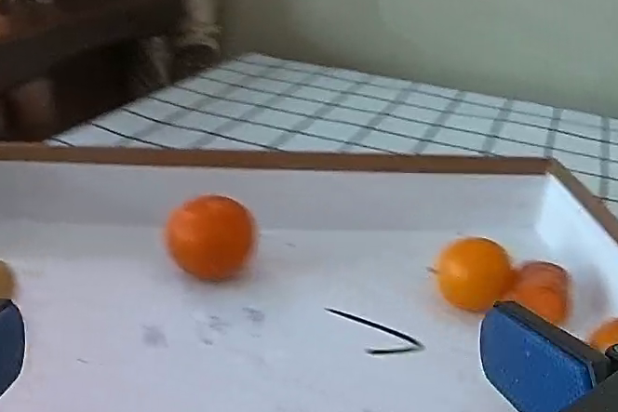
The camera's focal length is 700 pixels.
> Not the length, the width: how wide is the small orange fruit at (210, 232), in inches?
~1.6 in
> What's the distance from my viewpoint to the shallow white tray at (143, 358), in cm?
~27.3 cm
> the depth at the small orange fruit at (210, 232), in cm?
~31.7 cm
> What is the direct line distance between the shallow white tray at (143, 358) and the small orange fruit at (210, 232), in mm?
~69 mm
